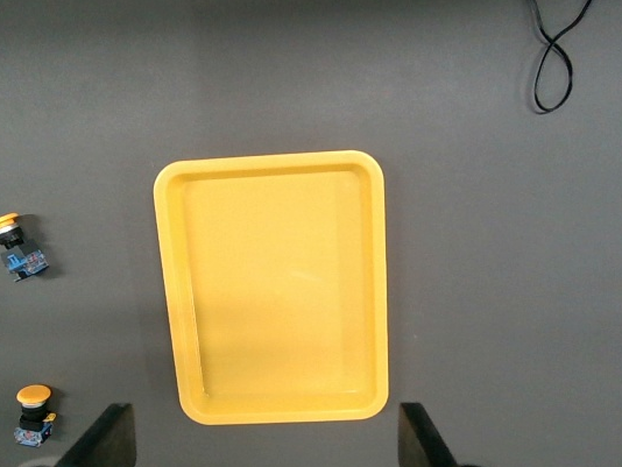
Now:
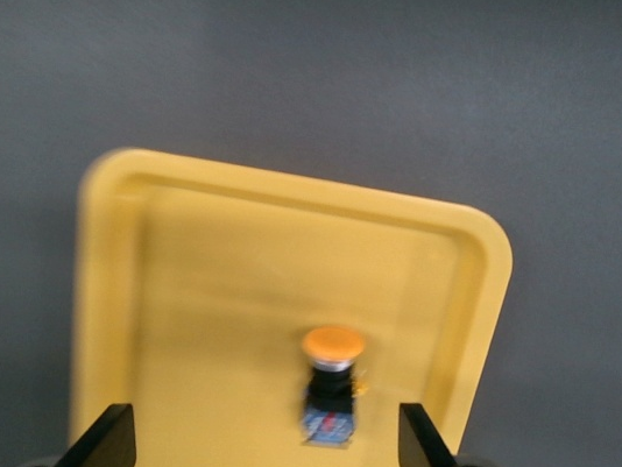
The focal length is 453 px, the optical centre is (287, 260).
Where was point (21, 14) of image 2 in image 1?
[97, 106]
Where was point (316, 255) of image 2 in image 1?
[283, 198]
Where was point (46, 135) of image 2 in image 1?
[120, 168]
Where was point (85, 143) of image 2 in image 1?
[143, 167]
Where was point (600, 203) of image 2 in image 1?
[424, 134]
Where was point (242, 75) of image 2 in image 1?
[222, 111]
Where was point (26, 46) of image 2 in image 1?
[102, 122]
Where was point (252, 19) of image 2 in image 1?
[220, 81]
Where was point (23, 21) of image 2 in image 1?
[99, 109]
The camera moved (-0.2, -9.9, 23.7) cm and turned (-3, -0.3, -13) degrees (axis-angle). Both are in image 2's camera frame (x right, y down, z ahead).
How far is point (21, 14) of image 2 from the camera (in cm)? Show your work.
Match in image 1: (97, 106)
Lens distortion: small
Without the rotation = (97, 106) rotated by (3, 0.3, 13) degrees = (139, 40)
Parallax in x = 139 − 21 = 118 px
Pixels from centre = 139 − 287 = -148 px
Depth = (focal length × move right − pixels from centre × move ahead) ÷ parallax = (453 × (-0.2) − (-148) × 23.7) ÷ 118 = (-90.6 − (-3507.6)) ÷ 118 = 3417 ÷ 118 = 29.0 cm
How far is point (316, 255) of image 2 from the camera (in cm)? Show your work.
Match in image 1: (283, 198)
Lens distortion: small
Without the rotation = (283, 198) rotated by (3, 0.3, 13) degrees = (302, 175)
Parallax in y = 175 − 255 = -80 px
Pixels from centre = 175 − 260 = -85 px
Depth = (focal length × move down − pixels from centre × move ahead) ÷ parallax = (453 × (-9.9) − (-85) × 23.7) ÷ (-80) = (-4484.7 − (-2014.5)) ÷ (-80) = -2470.2 ÷ (-80) = 30.9 cm
